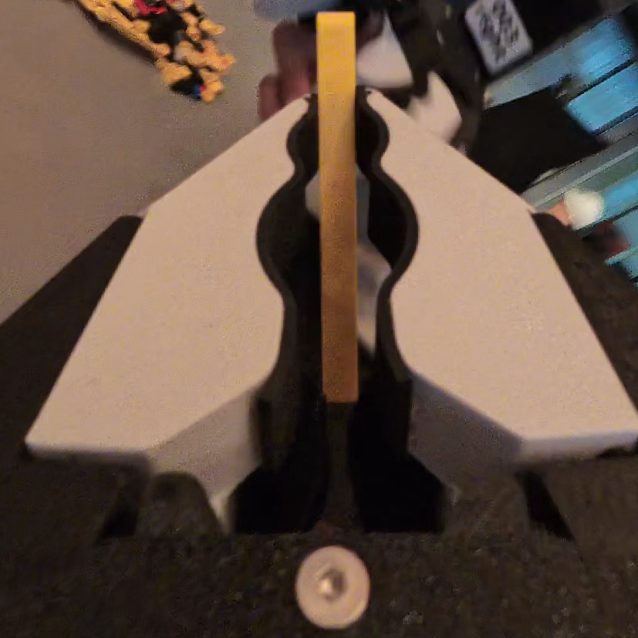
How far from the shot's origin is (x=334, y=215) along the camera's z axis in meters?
0.132

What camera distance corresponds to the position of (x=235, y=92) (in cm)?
48.5

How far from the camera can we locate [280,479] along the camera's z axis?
10.82 inches

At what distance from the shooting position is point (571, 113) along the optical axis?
4.246 ft

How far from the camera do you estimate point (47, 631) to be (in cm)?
5.6

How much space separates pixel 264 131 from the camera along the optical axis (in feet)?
0.363

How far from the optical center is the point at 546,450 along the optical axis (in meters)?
0.069
